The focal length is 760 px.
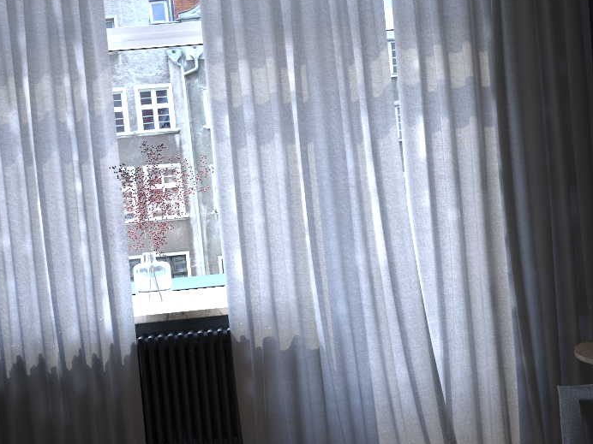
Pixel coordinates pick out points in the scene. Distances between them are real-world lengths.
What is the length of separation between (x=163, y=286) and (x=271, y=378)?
2.26 ft

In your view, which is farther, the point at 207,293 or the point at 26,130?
the point at 207,293

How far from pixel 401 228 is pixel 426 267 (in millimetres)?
225

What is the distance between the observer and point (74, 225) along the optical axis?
346cm

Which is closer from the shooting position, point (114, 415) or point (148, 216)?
point (114, 415)

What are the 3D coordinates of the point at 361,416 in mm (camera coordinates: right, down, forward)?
(305, 916, 3559)

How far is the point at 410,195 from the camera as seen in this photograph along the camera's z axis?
11.7ft

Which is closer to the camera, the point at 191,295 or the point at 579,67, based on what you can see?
the point at 579,67

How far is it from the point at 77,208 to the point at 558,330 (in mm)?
2325

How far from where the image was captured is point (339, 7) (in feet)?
11.4

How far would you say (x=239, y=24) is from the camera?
11.5 ft

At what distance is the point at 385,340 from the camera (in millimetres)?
3490

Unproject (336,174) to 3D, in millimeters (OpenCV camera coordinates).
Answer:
(184, -217, 3502)

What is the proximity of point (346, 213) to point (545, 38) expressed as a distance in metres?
1.25

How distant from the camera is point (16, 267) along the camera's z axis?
11.4ft

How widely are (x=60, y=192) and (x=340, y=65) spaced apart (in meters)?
1.41

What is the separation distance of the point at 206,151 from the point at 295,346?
1.10 m

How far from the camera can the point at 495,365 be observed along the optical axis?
11.8 feet

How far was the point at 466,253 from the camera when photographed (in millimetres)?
3545

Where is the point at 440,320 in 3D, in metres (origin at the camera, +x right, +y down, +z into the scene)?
(0.68, 0.47, 3.58)

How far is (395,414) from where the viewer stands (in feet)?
11.5
